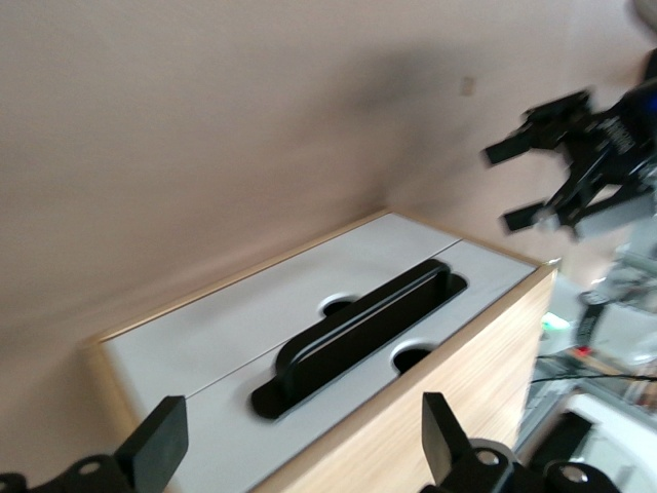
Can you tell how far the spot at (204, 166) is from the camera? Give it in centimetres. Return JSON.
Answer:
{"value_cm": 33.0}
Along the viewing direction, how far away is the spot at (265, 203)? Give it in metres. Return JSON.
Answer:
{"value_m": 0.381}
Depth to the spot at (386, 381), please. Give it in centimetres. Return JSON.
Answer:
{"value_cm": 25.6}
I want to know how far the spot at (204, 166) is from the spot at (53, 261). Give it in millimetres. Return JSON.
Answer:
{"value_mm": 131}
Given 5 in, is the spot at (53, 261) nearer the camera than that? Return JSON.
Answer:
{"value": false}
